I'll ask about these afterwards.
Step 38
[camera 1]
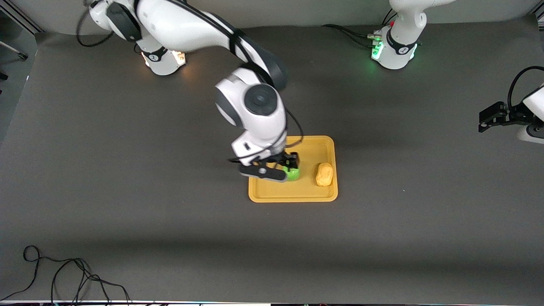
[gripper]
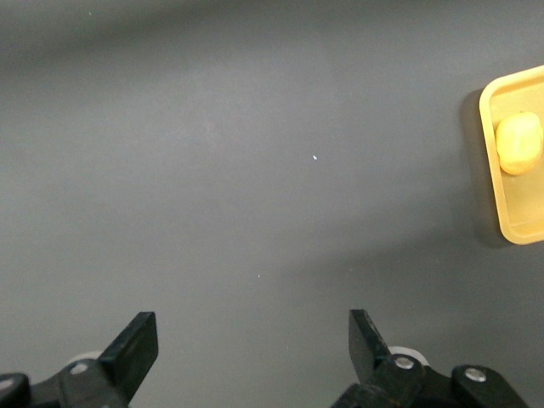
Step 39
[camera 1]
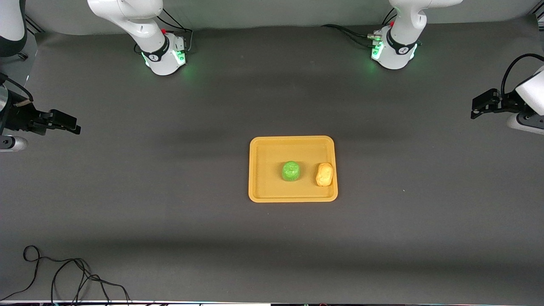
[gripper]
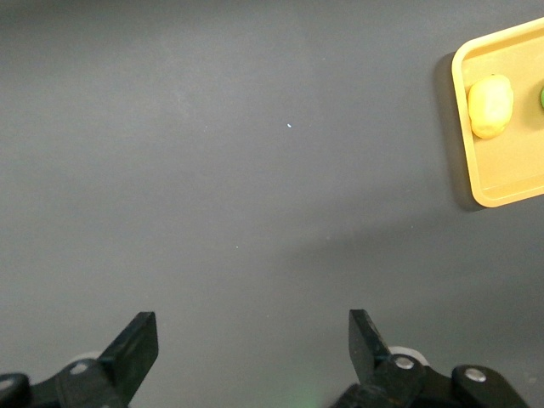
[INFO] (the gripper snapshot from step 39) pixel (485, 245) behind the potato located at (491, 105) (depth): 102 millimeters.
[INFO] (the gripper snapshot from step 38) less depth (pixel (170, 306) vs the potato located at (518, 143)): The potato located at (518, 143).
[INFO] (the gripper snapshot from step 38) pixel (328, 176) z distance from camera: 548 millimeters.
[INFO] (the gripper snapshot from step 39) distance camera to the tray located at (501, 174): 550 millimeters.
